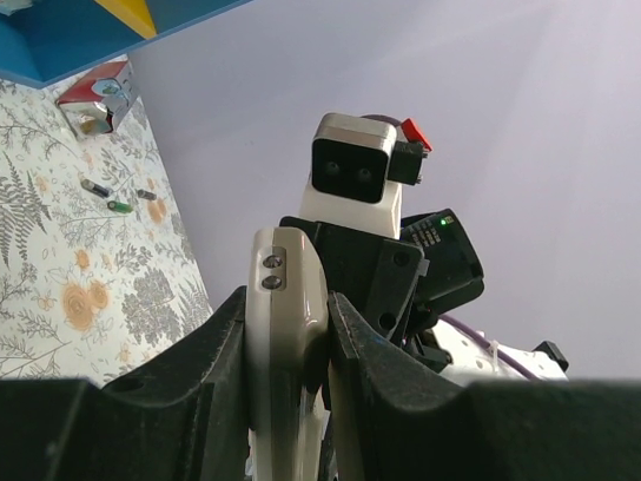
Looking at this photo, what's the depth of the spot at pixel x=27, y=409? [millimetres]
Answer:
Close to 32 mm.
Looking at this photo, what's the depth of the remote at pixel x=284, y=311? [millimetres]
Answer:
Close to 110 mm.
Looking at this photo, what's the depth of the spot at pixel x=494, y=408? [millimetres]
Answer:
Close to 33 mm.
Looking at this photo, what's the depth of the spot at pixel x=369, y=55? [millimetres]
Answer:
Close to 811 mm.
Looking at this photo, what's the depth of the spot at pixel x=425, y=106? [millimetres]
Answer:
Close to 806 mm.
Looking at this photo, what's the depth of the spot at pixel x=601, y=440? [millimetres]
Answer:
Close to 32 mm.
